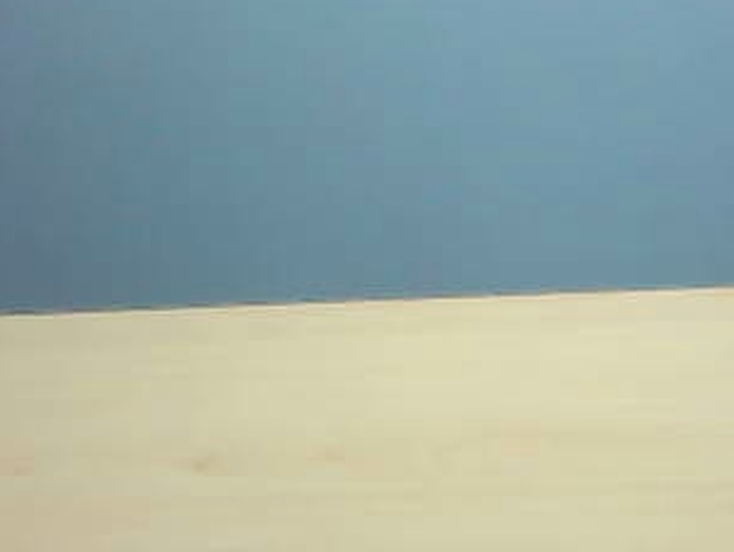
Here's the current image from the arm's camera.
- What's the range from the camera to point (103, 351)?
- 747mm
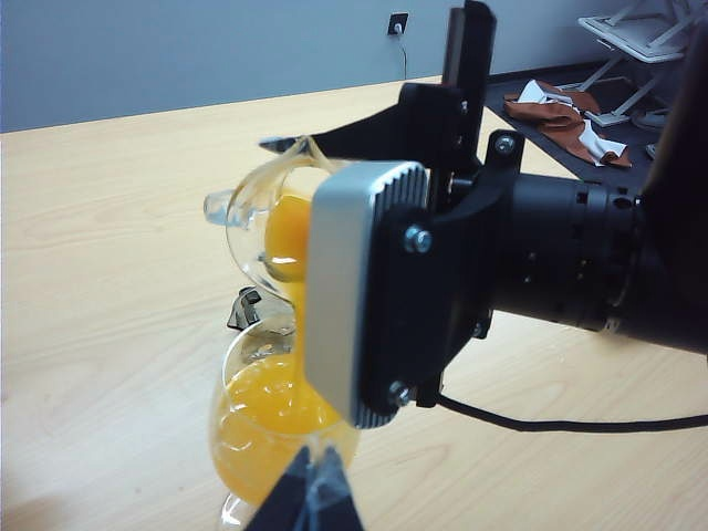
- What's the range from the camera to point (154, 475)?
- 376mm
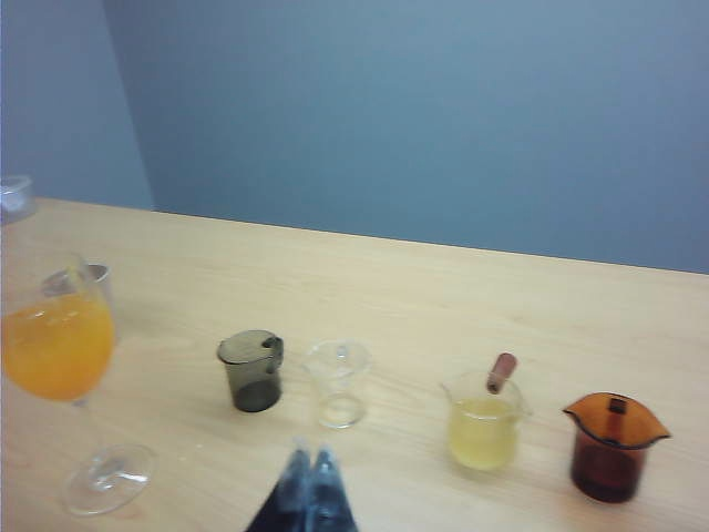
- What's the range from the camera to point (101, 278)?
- 585mm
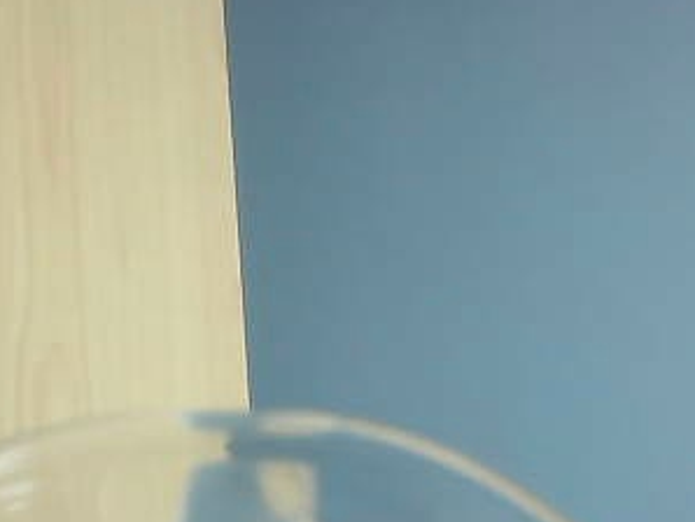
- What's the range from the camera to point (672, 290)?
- 872mm
